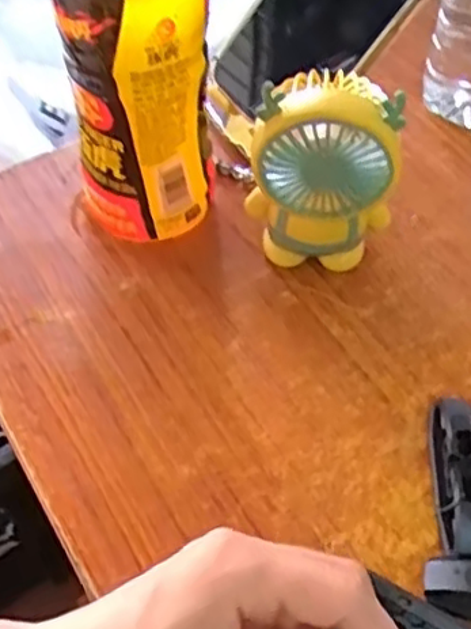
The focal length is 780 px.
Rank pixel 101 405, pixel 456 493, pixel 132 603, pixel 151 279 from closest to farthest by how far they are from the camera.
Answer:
pixel 132 603, pixel 456 493, pixel 101 405, pixel 151 279

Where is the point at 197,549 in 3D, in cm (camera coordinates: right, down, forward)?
(-1.2, 7.2, 24.3)

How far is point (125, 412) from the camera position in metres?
0.367

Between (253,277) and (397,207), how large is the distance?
0.306 feet

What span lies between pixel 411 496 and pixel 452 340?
8.8 cm

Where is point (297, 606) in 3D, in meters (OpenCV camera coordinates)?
(0.019, 0.087, 0.236)

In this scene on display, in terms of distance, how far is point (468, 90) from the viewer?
1.580 ft

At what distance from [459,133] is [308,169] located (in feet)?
0.559

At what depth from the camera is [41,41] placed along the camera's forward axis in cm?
79.4

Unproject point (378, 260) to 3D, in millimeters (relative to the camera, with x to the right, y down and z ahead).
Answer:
(76, -29, 419)

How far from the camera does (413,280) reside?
41.1 cm

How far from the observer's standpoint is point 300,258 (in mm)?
419

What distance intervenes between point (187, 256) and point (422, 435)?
0.155 metres

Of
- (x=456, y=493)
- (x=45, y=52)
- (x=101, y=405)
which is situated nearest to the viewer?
(x=456, y=493)

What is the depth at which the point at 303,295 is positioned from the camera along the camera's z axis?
1.347 ft

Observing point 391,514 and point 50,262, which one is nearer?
point 391,514

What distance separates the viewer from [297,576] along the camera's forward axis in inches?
9.31

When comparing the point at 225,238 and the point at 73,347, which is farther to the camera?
the point at 225,238

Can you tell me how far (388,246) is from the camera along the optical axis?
424 millimetres

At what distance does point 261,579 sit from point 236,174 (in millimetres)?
271

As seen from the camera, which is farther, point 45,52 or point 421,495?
point 45,52

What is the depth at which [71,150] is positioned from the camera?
0.463 m

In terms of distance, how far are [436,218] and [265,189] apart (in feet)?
0.391
